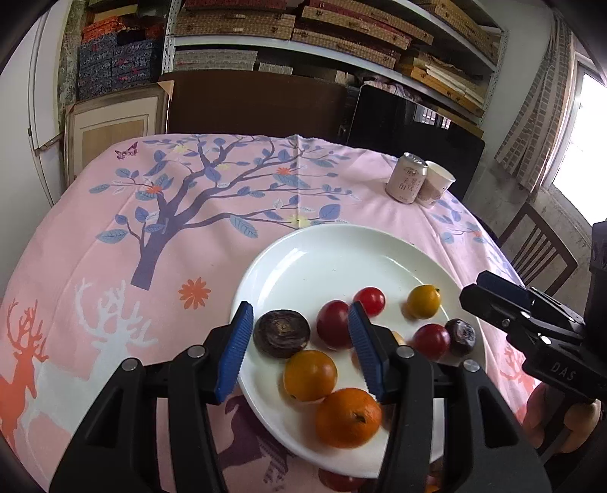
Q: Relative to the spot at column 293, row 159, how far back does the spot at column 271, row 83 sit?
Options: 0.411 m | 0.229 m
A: 0.411 m
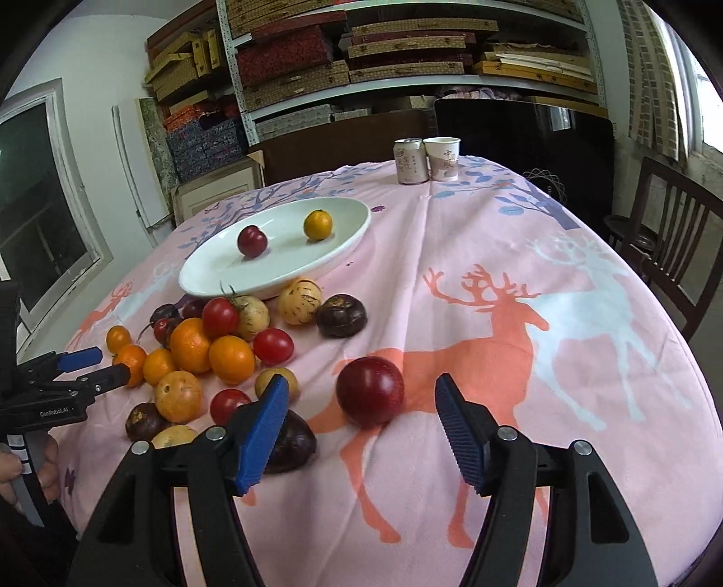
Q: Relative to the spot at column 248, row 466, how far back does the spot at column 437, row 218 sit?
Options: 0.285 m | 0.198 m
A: 0.285 m
